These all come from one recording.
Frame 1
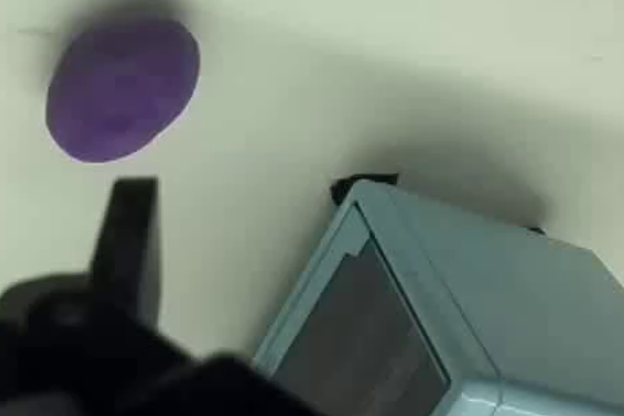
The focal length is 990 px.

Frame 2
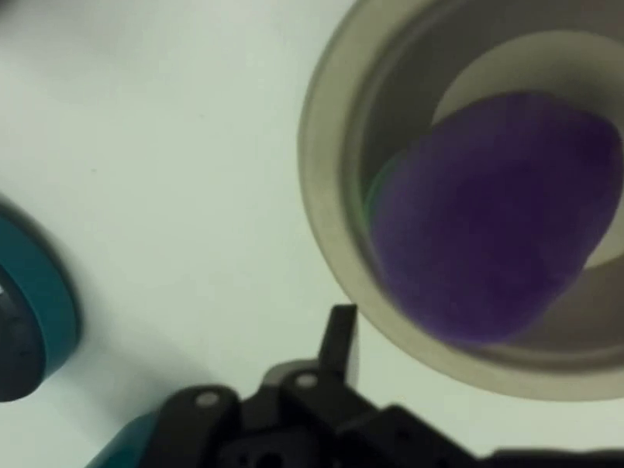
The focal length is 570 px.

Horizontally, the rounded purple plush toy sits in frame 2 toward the right.
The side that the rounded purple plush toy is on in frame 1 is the left.
